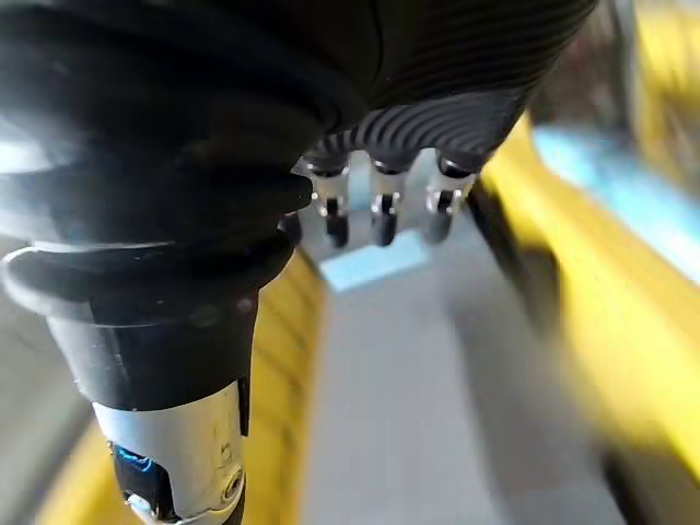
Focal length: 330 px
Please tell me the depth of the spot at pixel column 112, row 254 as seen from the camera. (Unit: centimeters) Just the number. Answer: 4.6
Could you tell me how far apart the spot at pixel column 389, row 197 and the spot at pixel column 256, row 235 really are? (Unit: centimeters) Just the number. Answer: 12.4
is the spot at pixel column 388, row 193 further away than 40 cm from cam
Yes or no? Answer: No.
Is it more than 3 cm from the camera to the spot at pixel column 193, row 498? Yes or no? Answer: Yes.
